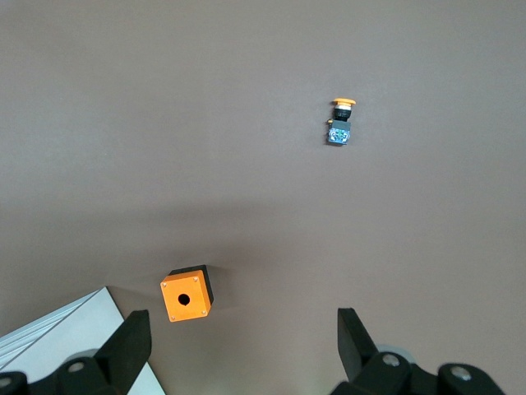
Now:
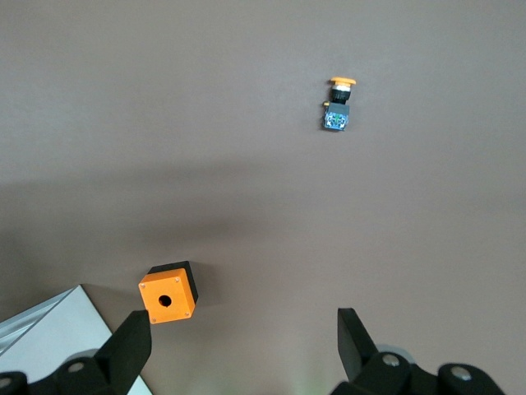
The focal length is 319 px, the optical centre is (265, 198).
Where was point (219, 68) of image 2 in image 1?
[236, 91]
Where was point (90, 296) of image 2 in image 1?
[114, 297]
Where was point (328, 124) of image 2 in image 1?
[332, 139]
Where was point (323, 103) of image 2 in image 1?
[327, 121]
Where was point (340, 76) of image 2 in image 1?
[342, 97]
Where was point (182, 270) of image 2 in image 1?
[200, 271]
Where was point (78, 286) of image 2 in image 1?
[103, 288]
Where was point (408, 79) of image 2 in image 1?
[402, 99]
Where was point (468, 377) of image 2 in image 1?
on the gripper
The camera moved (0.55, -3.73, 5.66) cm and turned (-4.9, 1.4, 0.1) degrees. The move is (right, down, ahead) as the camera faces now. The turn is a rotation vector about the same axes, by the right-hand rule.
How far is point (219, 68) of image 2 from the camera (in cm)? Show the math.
Match in image 1: (236, 91)
Lens distortion: small
With the camera's turn undone = (236, 91) rotated by (4.9, -1.4, -0.1) degrees = (227, 59)
Shift in y = 59 - 68 = -9 px, too small to triangulate
Depth by eye ≈ 49.7 cm
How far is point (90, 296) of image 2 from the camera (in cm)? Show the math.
Match in image 1: (114, 297)
Lens distortion: small
With the camera's turn undone = (114, 297) rotated by (4.9, -1.4, -0.1) degrees = (108, 269)
Shift in y = 269 - 296 = -27 px
Pixels from centre = 269 - 198 = 71 px
Depth = (focal length · move down - pixels from centre · move ahead) / shift = (319 · (-3.73) - 71 · 5.66) / (-27) = (-1189.87 - 401.86) / (-27) = -1591.73 / (-27) = 59.0 cm
